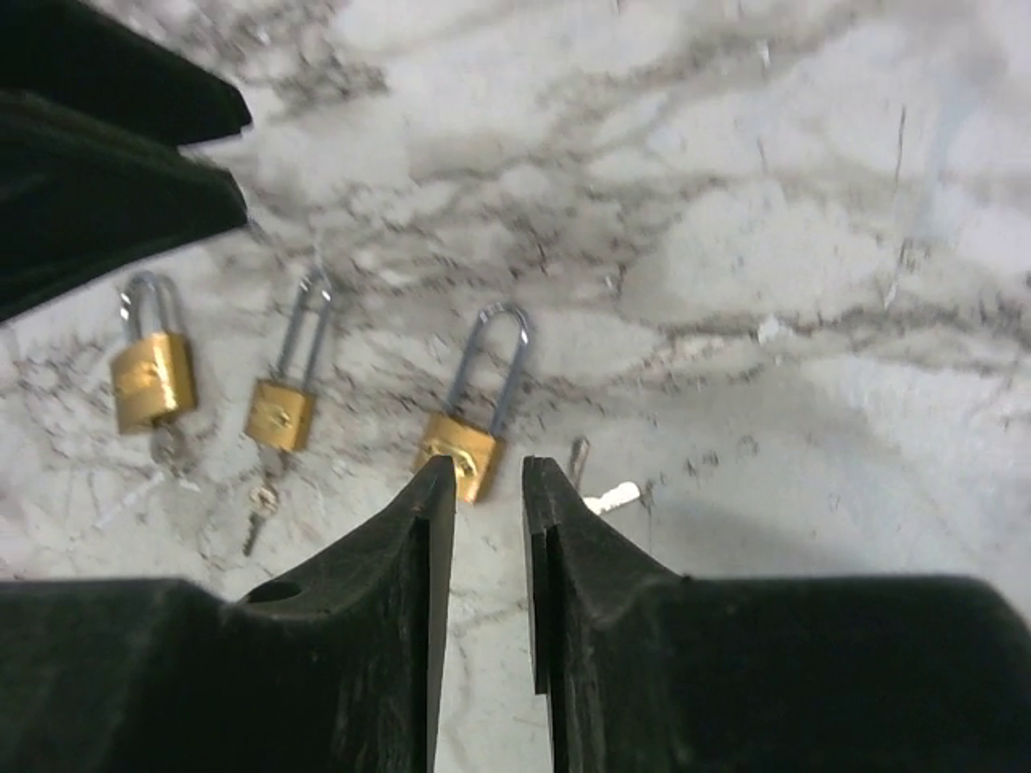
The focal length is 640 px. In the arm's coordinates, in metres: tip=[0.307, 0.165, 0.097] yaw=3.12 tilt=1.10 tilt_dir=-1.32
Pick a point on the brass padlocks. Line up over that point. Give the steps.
Brass padlocks: at (153, 374)
Spot straight below the gripper: (598, 472)
Offset right in the picture: about -0.216 m
Offset up in the picture: about 0.049 m
Picture right, in the arm's axes = (cos(yaw), sin(yaw)) = (cos(3.12), sin(3.12)) = (-1.000, 0.022)
Picture up, in the arm's axes = (-sin(yaw), cos(yaw)) = (-0.022, -1.000)
Move = offset right * picture right + offset up * picture up = -0.216 * (-1.000, 0.022) + 0.049 * (-0.022, -1.000) = (0.215, -0.054) m
Goal = tip + move = (0.307, 0.165) + (0.215, -0.054) = (0.522, 0.111) m
Length of the move = sqrt(0.215^2 + (-0.054)^2) = 0.222 m
Lined up already (within 0.02 m)? 0.222 >= 0.02, so no
